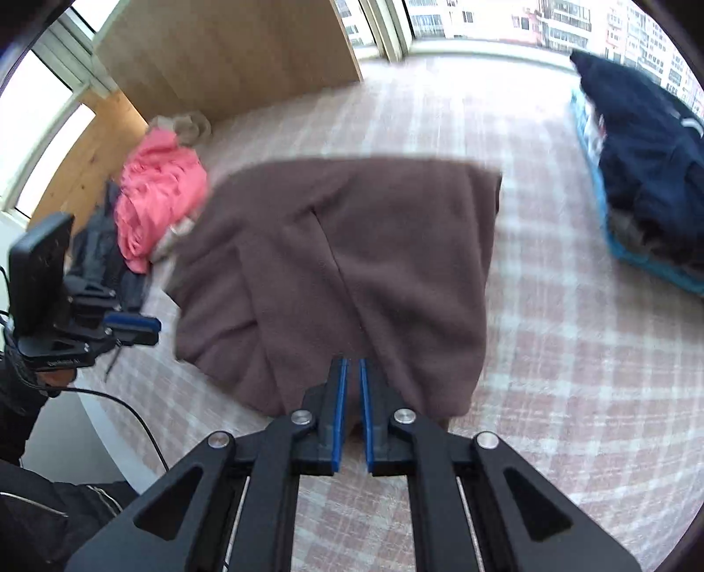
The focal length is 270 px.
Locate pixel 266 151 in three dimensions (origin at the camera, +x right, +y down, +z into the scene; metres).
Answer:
(-0.119, -0.204, 0.328)

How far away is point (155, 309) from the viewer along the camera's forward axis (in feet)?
0.992

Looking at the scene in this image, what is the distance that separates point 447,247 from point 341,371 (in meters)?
0.104

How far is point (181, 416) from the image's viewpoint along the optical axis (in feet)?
0.752

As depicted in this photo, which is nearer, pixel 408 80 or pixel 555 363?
pixel 555 363

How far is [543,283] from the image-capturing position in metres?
0.169

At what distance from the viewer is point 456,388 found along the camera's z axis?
5.67 inches

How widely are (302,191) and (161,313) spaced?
0.821 ft

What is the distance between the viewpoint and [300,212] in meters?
0.202

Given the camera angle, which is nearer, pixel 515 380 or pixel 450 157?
pixel 515 380

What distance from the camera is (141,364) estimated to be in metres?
0.280

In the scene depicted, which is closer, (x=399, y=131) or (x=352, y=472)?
(x=352, y=472)

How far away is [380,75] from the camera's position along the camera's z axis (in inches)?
12.88

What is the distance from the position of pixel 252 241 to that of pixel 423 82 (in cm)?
33.2

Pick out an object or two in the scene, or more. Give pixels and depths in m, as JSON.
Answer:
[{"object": "brown fleece garment", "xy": [374, 247], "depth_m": 0.180}]

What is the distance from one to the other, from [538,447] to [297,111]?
1.636 ft

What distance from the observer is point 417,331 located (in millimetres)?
158

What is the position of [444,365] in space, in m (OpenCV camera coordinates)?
(0.054, 0.040, 0.149)
